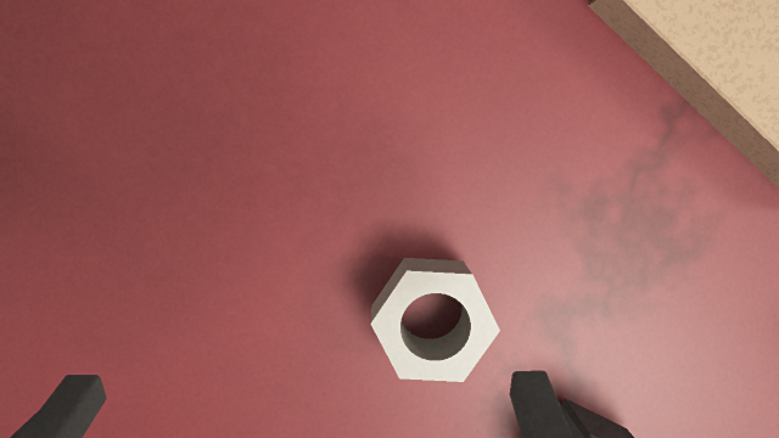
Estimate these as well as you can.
Relative to where the hand is now, is the spot at (228, 382) left or right?
left
How far in front of the tool tip does the nut at pixel (447, 348) sit along the gripper's pointing direction, ignoring sideways offset? No need to be exact. Write numbers in words.
five centimetres
Which one's nearer to the gripper jaws — the spot at (590, 285) or the spot at (437, 326)?
the spot at (437, 326)
How much farther forward along the gripper's axis is the spot at (228, 382) than the fingertips? No need to be exact. Write numbers in words.
six centimetres
How far left or right of the fingertips is the nut at pixel (447, 348)? No need to be exact. Write numbers in words.
four centimetres right
